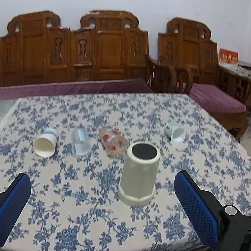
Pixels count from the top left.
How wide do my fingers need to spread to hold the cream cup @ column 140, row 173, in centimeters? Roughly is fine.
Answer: Maybe 7 cm.
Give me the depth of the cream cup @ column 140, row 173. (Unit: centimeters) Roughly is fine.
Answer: It's 34 cm away.
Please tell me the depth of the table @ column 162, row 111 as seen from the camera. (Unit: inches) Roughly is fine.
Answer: About 32 in.
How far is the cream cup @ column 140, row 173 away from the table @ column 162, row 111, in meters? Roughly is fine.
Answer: approx 0.53 m
